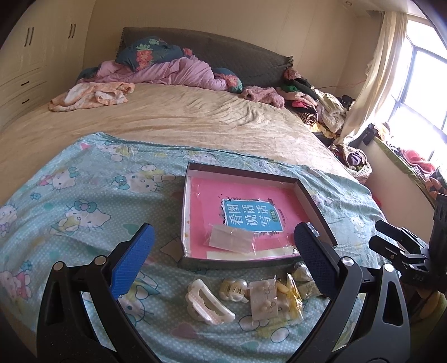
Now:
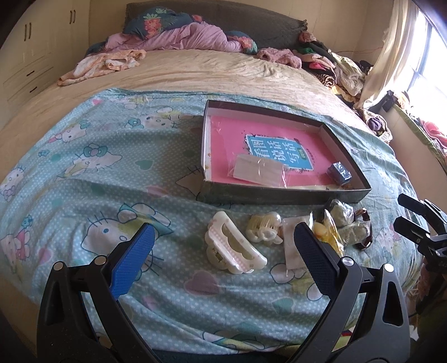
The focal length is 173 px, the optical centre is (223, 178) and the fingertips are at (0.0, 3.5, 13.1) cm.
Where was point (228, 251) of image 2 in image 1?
[204, 310]
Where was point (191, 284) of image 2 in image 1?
[176, 332]
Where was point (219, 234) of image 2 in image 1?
[197, 297]
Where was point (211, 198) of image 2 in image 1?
[190, 266]
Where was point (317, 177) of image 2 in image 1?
[286, 238]
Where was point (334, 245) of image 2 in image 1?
[294, 302]
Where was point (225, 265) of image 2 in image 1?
[202, 319]
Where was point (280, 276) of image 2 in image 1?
[246, 326]
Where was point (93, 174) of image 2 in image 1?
[86, 234]
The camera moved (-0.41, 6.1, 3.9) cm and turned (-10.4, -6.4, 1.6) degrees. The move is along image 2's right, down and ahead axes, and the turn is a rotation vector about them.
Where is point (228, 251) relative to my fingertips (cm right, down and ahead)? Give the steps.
Match in image 1: (204, 310)
Lens distortion: too large to triangulate
Estimated depth ≈ 15.9 cm
Right of the camera ≈ 0.5 cm
Down from the camera ≈ 7.2 cm
Offset = (right, down, depth) - fingertips = (0.5, 7.2, 15.9) - (0.0, 3.5, 13.1) = (0.5, 3.7, 2.8) cm
Between the fingers? no
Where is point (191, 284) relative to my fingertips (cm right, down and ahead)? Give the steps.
Match in image 1: (176, 332)
Lens distortion: too large to triangulate
Estimated depth ≈ 14.7 cm
Right of the camera ≈ -3.2 cm
Down from the camera ≈ 10.7 cm
Offset = (right, down, depth) - fingertips = (-3.2, 10.7, 14.7) - (0.0, 3.5, 13.1) = (-3.2, 7.2, 1.6) cm
Between the fingers? no
